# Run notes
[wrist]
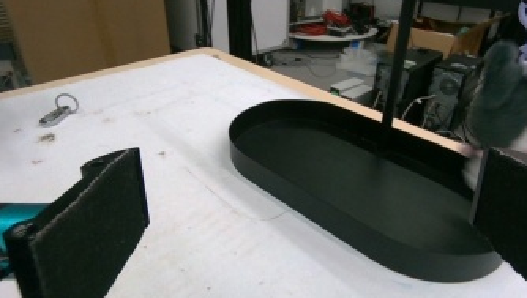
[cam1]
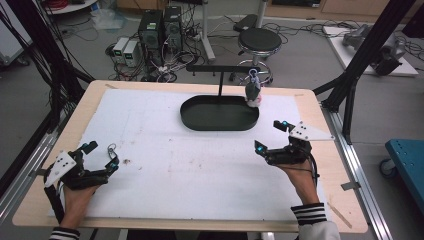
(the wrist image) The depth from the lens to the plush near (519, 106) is 23.7 cm.
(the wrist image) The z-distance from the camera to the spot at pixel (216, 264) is 26.6 cm.
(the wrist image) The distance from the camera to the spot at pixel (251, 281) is 25.2 cm.
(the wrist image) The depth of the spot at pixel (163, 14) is 203.3 cm.
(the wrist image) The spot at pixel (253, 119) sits 43.7 cm from the camera.
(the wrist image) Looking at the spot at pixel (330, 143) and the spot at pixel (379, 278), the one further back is the spot at pixel (330, 143).
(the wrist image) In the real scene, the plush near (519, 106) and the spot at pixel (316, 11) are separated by 318.1 cm, point to point.
